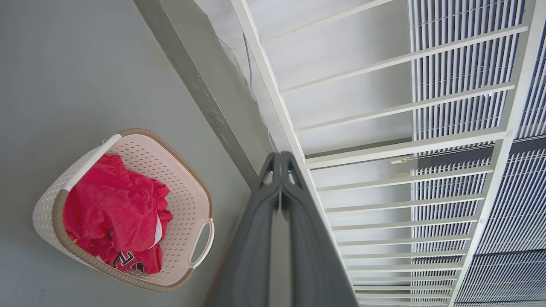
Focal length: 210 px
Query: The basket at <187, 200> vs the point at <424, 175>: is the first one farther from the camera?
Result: No.
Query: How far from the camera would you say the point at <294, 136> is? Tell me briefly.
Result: Depth: 909 mm.
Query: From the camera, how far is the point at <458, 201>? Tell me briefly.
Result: It's about 958 mm away.
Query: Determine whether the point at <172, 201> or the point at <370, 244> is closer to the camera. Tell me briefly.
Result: The point at <172, 201> is closest.
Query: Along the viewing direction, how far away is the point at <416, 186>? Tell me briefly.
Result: Looks like 1011 mm.
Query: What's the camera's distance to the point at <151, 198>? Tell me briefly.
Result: Close to 426 mm.
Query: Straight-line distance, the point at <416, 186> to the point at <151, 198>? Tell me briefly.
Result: I get 1135 mm.
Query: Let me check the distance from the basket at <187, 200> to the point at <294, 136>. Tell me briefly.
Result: Around 533 mm, point to point.
